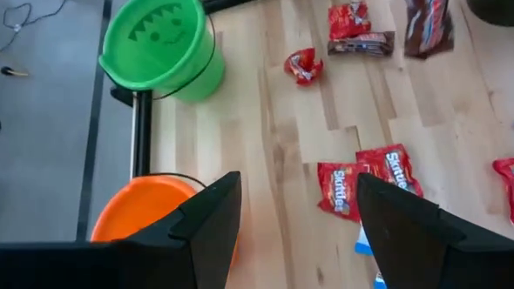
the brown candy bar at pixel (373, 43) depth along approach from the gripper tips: 14 inches.
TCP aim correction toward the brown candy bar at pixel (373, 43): Right by 5 inches; up by 2 inches.
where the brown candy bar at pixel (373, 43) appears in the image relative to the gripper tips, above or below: Above.
